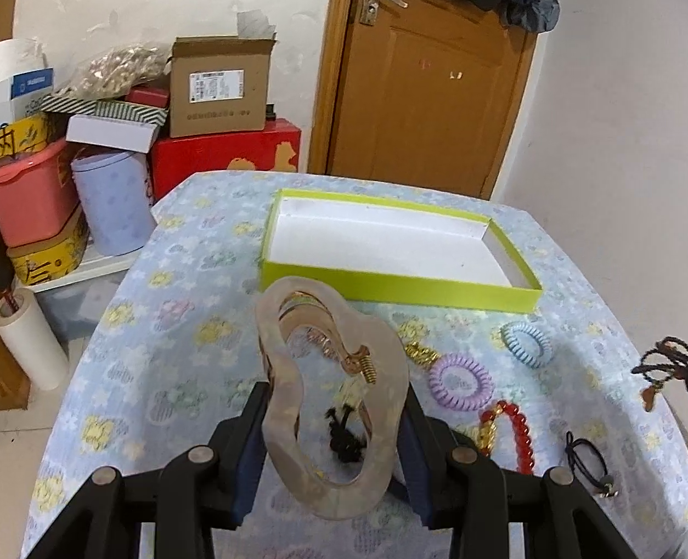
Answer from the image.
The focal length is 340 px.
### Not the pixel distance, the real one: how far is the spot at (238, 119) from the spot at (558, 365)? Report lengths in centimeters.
Best guess: 82.5 cm.

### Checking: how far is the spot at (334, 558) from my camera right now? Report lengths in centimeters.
Somewhere near 13.1 cm.

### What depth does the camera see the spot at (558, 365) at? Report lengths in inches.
Around 10.6 in.

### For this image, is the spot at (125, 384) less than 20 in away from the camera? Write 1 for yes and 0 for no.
1

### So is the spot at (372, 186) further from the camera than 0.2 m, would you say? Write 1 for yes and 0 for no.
1

